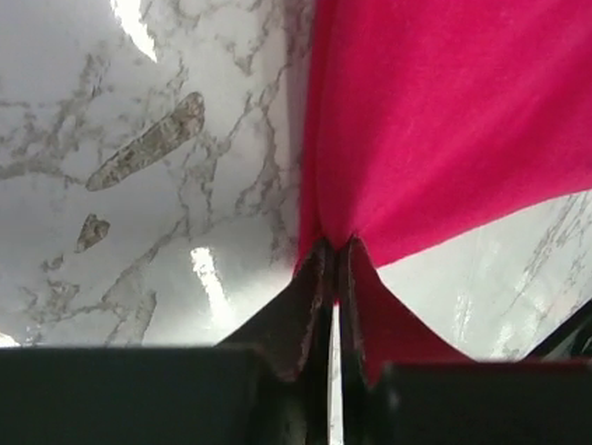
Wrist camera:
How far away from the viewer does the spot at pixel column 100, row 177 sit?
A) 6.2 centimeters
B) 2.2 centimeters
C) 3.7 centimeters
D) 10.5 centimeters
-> D
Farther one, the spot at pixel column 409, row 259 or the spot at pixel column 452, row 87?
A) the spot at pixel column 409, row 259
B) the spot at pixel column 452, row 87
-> A
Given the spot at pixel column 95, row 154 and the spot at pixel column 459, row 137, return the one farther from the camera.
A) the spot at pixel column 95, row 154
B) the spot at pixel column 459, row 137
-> B
